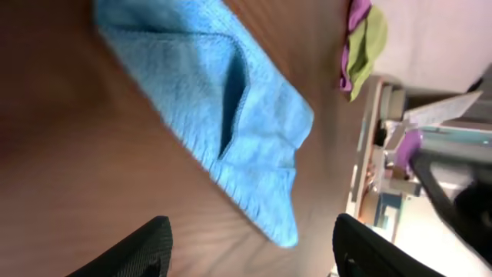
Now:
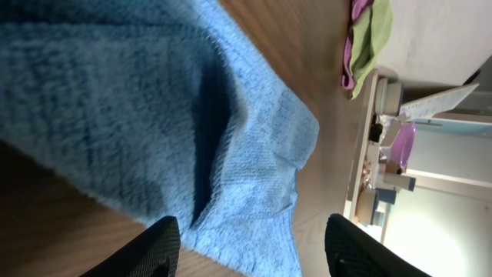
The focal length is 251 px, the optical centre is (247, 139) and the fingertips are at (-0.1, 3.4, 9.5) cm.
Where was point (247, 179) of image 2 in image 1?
[255, 137]
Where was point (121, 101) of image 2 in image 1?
[189, 72]
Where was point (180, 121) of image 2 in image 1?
[215, 90]
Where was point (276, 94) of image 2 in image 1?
[277, 84]
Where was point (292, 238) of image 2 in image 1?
[291, 205]
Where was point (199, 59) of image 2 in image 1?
[227, 54]
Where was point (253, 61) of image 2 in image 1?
[260, 58]
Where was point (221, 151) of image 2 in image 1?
[237, 112]
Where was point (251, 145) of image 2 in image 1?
[258, 114]
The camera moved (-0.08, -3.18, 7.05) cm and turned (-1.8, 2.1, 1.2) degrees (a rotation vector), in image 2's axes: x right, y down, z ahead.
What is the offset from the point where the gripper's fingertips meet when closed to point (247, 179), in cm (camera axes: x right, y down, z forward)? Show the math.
Match in image 1: (255, 137)
Lens distortion: small
Corrected for the turn = (255, 137) rotated by (1.8, -2.1, -1.2) degrees = (246, 129)
Disparity in y = 129 - 179 = -50 px
Pixels from centre = 129 - 139 = -10 px
Depth = (focal length · move down - pixels from centre · move ahead) / disparity = (251 · (-3.18) - (-10) · 7.05) / (-50) = (-798.18 - (-70.5)) / (-50) = -727.68 / (-50) = 14.6 cm
Right of the camera = (x - centre x) · depth / focal length = (247 - 247) · 14.6 / 251 = 0.0 cm
Down from the camera = (y - centre y) · depth / focal length = (179 - 139) · 14.6 / 251 = 2.3 cm
Offset = (right, down, depth) - fingertips = (0.0, 2.3, 14.6) - (-0.1, 3.4, 9.5) = (0.1, -1.1, 5.1) cm
Between the fingers? no
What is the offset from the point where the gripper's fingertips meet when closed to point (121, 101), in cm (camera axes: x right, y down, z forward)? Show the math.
Match in image 1: (189, 72)
Lens distortion: small
Corrected for the turn = (189, 72) rotated by (1.8, -2.1, -1.2) degrees = (177, 64)
Disparity in x = 177 - 121 = 56 px
Pixels from centre = 177 - 247 = -70 px
Depth = (focal length · move right - pixels from centre · move ahead) / disparity = (251 · (-0.08) - (-70) · 7.05) / 56 = (-20.08 - (-493.5)) / 56 = 473.42 / 56 = 8.5 cm
Right of the camera = (x - centre x) · depth / focal length = (121 - 247) · 8.5 / 251 = -4.3 cm
Down from the camera = (y - centre y) · depth / focal length = (101 - 139) · 8.5 / 251 = -1.3 cm
Offset = (right, down, depth) - fingertips = (-4.3, -1.3, 8.5) - (-0.1, 3.4, 9.5) = (-4.2, -4.7, -1.0) cm
Between the fingers? no
